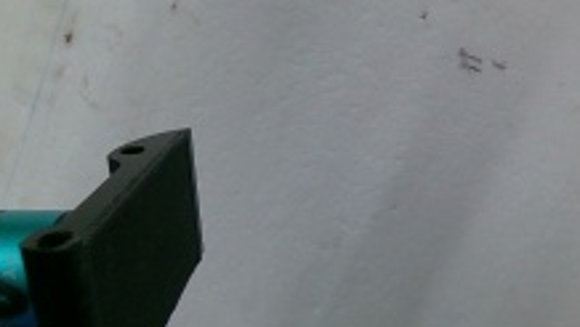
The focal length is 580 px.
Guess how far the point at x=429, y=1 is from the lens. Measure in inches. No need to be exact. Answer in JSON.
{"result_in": 7}
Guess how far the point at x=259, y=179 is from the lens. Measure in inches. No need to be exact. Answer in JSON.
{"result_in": 8}
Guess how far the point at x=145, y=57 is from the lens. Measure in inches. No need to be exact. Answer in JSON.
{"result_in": 8}
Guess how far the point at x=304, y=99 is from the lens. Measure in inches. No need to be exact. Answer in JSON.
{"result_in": 7}
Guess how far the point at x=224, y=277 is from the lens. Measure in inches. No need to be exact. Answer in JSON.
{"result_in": 8}
